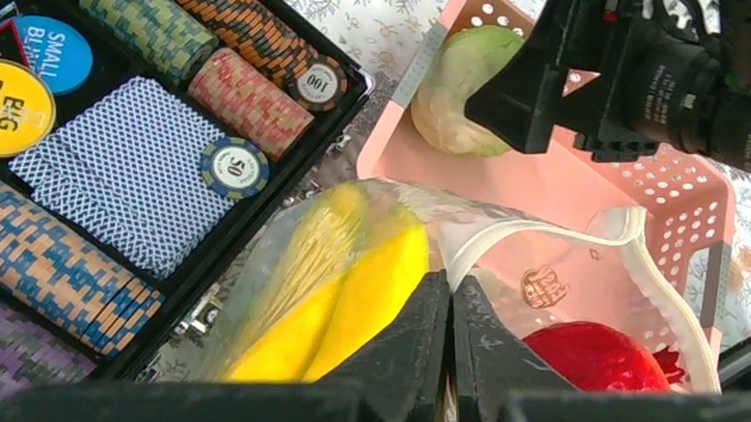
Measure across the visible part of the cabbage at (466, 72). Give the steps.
Physical size: about 8.6 cm
Endpoints: (456, 154), (473, 28)
Size in pixels = sqrt((473 - 456)^2 + (154 - 28)^2) = 127 px
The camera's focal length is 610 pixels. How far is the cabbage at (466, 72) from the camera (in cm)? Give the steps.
Distance = focal length * physical size / size in pixels = 610 * 8.6 / 127 = 41.3 cm
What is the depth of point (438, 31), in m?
0.405
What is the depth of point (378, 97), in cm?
46.6
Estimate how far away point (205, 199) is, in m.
0.345
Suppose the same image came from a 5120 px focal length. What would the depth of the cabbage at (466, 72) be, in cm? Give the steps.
Distance = focal length * physical size / size in pixels = 5120 * 8.6 / 127 = 346.7 cm
